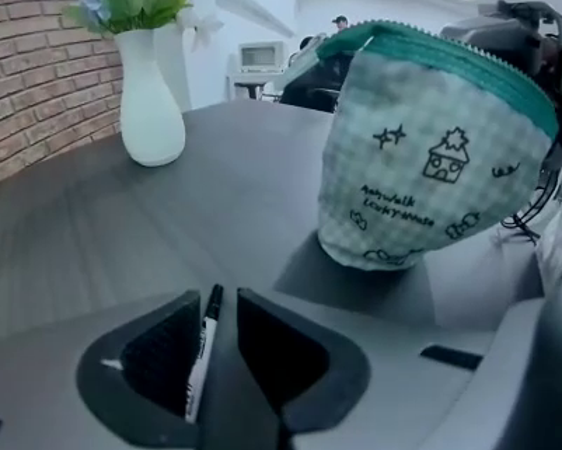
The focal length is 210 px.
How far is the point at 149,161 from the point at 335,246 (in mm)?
277

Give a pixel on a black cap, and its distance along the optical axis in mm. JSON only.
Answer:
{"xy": [215, 300], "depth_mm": 143}

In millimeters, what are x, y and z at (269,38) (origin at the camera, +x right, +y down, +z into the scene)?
(-1, -2874, 2598)

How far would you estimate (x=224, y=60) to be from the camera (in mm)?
1485

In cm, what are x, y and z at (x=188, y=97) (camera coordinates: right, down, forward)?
(-43.7, -63.9, 86.7)

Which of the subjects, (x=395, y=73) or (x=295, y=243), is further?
(x=295, y=243)

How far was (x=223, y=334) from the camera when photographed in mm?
135

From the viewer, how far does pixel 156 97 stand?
0.749 feet

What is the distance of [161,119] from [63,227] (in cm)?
20.1

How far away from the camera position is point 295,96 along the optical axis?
56.53 inches

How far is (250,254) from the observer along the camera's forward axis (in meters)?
0.19

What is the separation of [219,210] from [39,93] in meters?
0.76

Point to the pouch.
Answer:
[429, 170]

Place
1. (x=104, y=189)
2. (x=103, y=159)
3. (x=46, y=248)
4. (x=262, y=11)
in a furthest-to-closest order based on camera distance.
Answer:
1. (x=262, y=11)
2. (x=103, y=159)
3. (x=104, y=189)
4. (x=46, y=248)

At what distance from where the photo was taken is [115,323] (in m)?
0.12

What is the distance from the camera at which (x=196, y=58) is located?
813 mm

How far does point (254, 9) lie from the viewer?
170.4 centimetres

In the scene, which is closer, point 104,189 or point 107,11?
point 107,11

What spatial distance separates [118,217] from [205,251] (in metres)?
0.12
